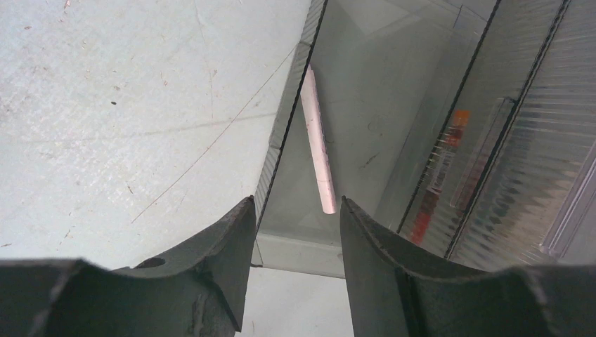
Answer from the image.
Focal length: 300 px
### Is the pale pink stick seen at column 309, row 97 inside 2.7 inches of the manipulator's finger tips?
No

